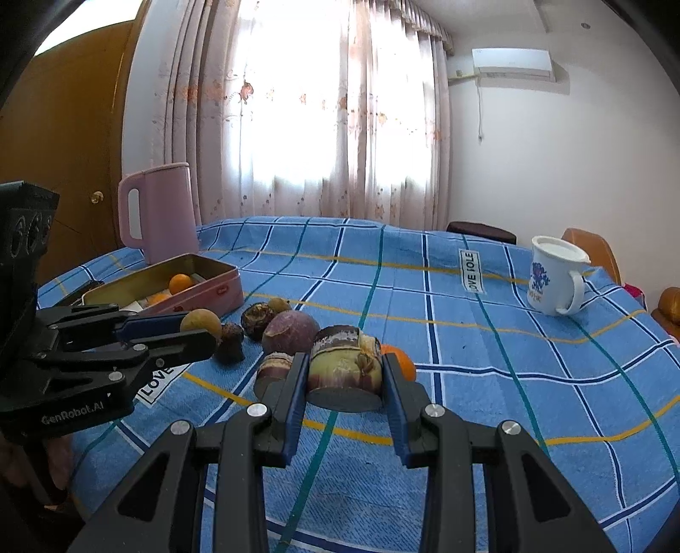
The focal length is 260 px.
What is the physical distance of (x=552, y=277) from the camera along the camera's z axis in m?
0.27

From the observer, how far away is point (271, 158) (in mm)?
1167

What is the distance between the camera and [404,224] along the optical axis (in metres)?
2.07

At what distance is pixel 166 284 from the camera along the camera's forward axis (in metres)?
0.34

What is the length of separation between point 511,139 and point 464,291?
7.778ft

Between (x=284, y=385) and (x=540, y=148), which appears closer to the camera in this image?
(x=284, y=385)

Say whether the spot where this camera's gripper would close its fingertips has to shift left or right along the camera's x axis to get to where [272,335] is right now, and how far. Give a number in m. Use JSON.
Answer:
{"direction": "left", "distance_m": 0.053}

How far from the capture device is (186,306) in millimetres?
242

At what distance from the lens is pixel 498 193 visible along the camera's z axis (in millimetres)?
1990

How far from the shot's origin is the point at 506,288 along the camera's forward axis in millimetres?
363

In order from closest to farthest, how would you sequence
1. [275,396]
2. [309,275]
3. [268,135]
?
[275,396] → [309,275] → [268,135]

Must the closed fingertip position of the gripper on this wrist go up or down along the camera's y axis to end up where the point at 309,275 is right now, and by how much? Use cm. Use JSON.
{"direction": "up", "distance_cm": 6.3}

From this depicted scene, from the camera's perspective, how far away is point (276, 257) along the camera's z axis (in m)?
0.47

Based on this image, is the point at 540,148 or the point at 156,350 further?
the point at 540,148

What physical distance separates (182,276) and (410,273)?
343 millimetres

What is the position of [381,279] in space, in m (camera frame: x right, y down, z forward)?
(0.059, -0.020, 0.388)

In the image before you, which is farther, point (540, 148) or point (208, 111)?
point (540, 148)

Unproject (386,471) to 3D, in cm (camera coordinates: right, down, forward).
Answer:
(2.6, 10.4, 12.5)

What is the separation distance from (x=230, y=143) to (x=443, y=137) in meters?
1.91

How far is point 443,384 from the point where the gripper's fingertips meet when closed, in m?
0.11

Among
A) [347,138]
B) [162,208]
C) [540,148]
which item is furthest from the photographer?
[540,148]

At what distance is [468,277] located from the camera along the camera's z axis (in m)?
0.39

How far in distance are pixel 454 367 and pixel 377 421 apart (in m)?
0.09

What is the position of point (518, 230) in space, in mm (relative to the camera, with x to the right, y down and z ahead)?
(1612, -572, 1948)

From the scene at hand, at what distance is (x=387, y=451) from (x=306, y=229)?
436 mm

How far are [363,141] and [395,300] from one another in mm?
1482

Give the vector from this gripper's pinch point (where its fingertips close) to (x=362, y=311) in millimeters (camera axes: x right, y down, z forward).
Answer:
(22, -15, 174)
